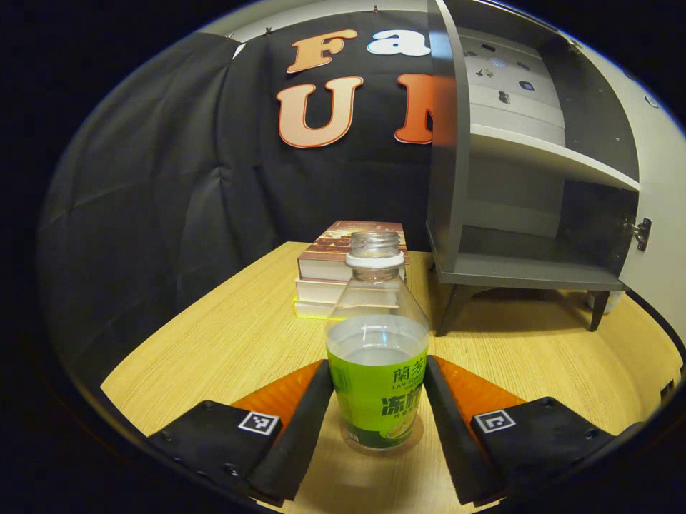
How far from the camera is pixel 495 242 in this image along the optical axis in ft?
1.262

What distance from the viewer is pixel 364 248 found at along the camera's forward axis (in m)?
0.121

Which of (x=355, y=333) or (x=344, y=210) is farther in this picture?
(x=344, y=210)

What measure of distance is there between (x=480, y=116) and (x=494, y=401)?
609 mm

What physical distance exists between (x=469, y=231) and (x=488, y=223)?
83mm

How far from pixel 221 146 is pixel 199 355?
2.856ft

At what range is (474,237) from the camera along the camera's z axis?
16.08 inches

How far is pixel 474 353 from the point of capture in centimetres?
28.1

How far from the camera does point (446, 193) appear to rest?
284 mm

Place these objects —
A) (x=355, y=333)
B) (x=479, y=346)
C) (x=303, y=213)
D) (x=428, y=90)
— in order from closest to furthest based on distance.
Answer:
(x=355, y=333)
(x=479, y=346)
(x=428, y=90)
(x=303, y=213)

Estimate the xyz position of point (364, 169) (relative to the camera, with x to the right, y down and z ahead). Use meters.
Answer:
(0.064, -0.326, 0.695)

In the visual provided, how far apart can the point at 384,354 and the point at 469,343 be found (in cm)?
28.9

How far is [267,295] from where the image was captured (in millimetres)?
473

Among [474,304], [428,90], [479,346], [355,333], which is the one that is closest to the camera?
[355,333]

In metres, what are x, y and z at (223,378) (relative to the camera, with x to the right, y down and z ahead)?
(-0.181, 0.194, 0.251)

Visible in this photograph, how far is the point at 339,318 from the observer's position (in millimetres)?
124

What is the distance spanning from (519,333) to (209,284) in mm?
990

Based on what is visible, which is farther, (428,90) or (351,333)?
(428,90)

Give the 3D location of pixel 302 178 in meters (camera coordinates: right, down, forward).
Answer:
(-0.156, -0.324, 0.787)

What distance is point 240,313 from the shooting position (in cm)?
40.7

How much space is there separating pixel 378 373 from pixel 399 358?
0.014 meters

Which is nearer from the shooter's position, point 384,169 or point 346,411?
point 346,411

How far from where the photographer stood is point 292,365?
292mm
